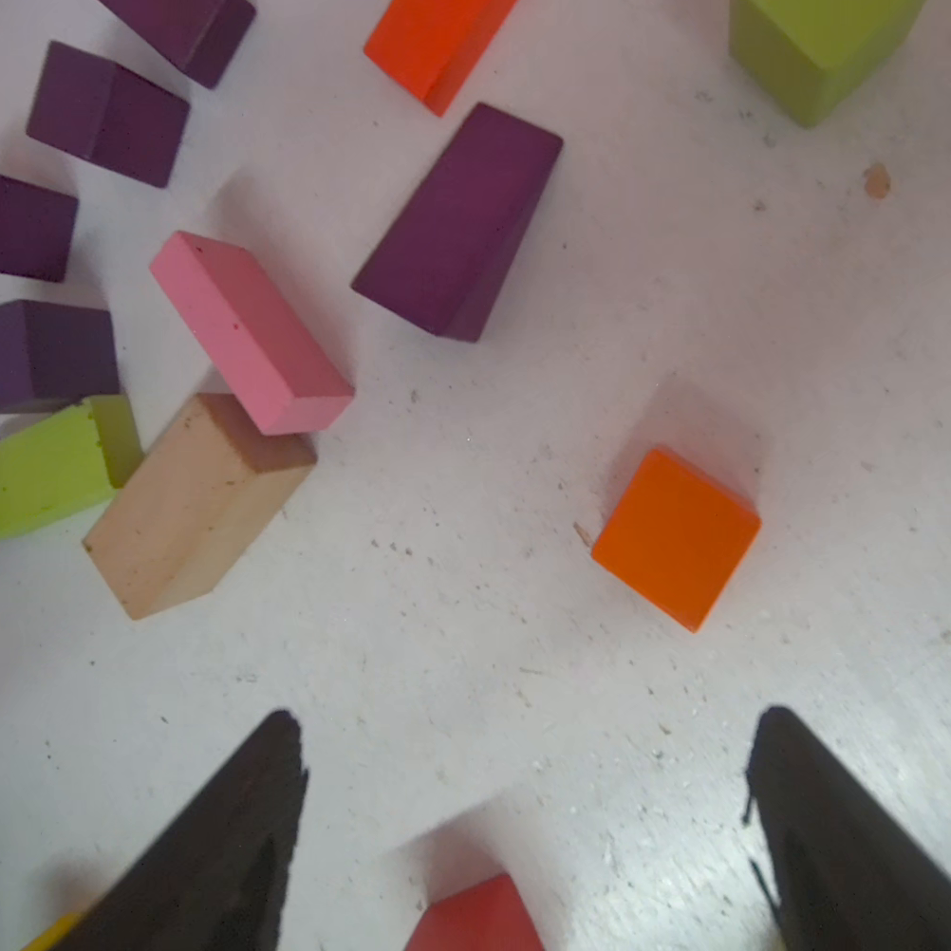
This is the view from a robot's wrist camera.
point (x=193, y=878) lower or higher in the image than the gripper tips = Lower
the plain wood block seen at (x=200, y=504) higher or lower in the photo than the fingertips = Higher
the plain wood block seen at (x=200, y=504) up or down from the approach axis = Down
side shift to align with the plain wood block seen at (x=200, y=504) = Left by 9.3 centimetres
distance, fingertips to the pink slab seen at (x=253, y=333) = 12.9 centimetres
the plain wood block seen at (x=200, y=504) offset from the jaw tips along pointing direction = 8.3 centimetres
